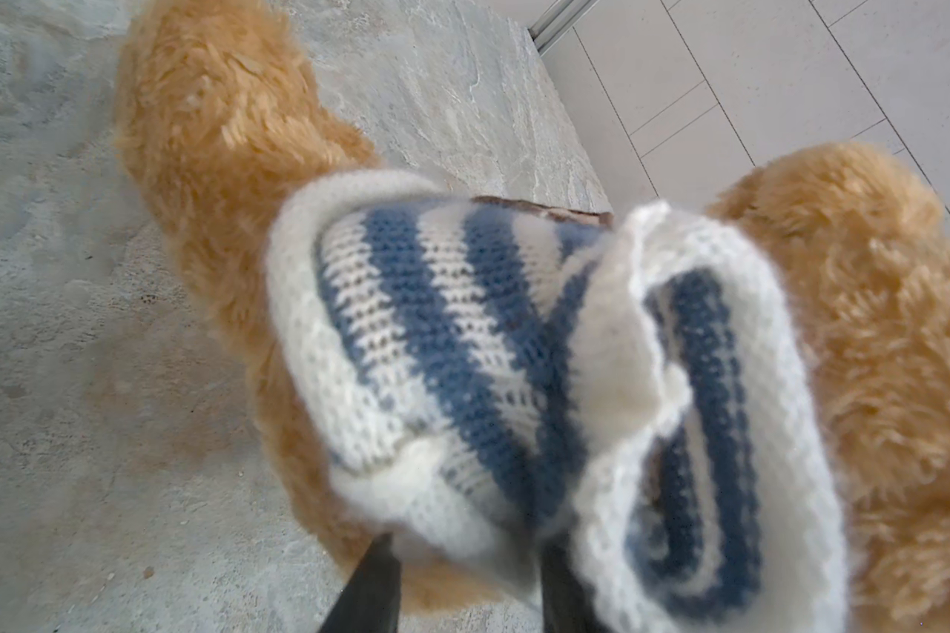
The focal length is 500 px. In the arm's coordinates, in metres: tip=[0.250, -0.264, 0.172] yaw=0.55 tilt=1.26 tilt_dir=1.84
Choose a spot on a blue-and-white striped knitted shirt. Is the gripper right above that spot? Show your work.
Blue-and-white striped knitted shirt: at (476, 353)
Where the gripper would land: (463, 559)
Error right in the image ~ -0.022 m (measured parallel to the ground, though from here the point appears right of the landing spot)
Error up in the image ~ 0.019 m
Image right, in the arm's axes = (cos(yaw), sin(yaw)) = (cos(0.55), sin(0.55)) = (0.853, 0.523)
Image up, in the arm's axes = (-sin(yaw), cos(yaw)) = (-0.523, 0.853)
Move = error right * image right + error up * image up = -0.022 * (0.853, 0.523) + 0.019 * (-0.523, 0.853) = (-0.029, 0.005) m
New position = tip + move = (0.250, -0.264) + (-0.029, 0.005) = (0.221, -0.259) m
Length of the move = sqrt((-0.029)**2 + 0.005**2) = 0.029 m
Lined up (within 0.02 m)? 0.029 >= 0.02, so no
